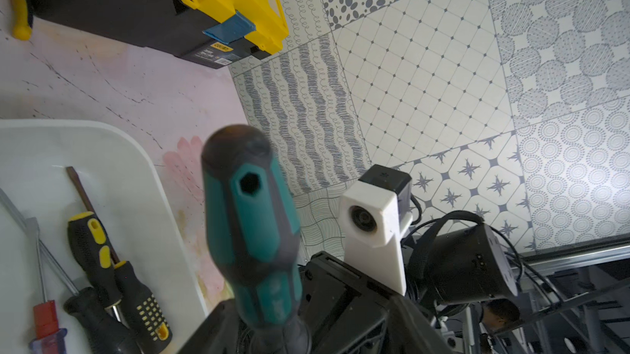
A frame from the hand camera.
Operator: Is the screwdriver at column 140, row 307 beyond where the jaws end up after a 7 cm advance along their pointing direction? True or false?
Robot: True.
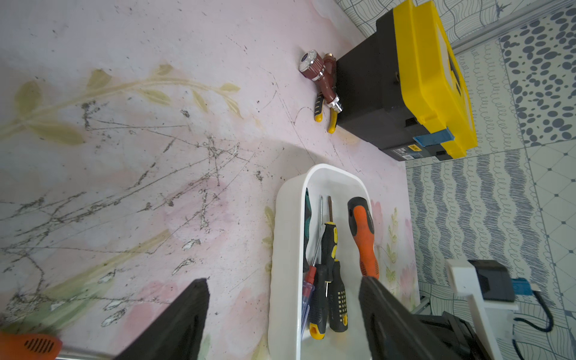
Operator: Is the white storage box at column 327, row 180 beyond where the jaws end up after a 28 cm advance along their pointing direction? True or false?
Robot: False.
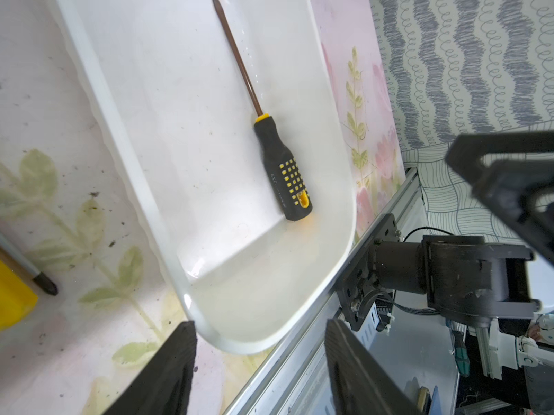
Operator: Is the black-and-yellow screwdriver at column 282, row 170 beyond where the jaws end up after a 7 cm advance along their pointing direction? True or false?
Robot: True.
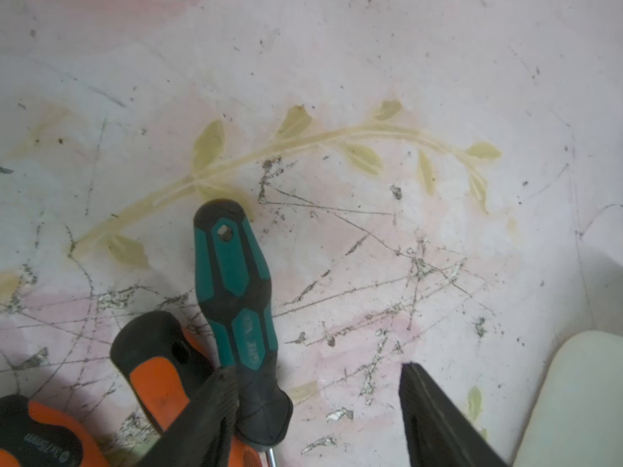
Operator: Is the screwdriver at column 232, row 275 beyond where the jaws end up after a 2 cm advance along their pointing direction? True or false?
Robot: True.
